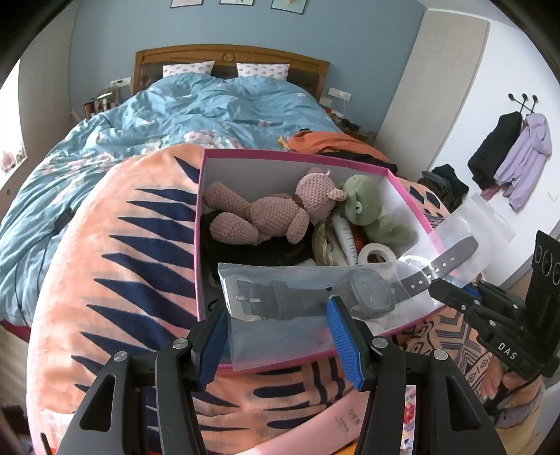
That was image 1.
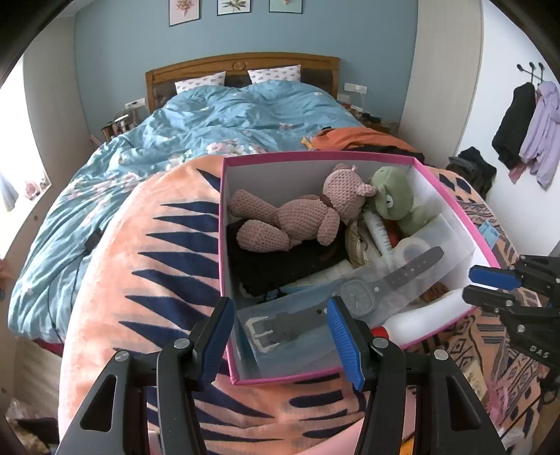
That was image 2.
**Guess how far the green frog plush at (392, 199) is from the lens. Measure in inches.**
9.1

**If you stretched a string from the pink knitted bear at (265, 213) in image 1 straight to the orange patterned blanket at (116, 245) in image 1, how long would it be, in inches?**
8.8

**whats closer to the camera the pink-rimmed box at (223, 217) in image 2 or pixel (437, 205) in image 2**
pink-rimmed box at (223, 217) in image 2

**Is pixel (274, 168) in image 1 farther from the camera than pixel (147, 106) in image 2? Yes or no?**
no

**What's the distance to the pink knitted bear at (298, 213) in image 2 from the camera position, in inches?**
9.8

